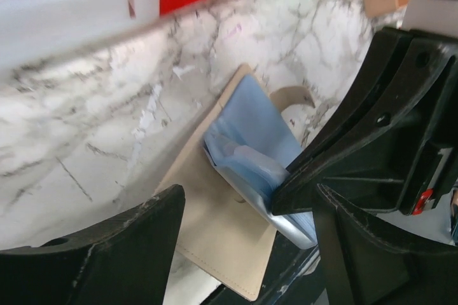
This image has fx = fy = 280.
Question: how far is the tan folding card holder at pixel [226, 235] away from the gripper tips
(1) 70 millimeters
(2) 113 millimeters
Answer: 1

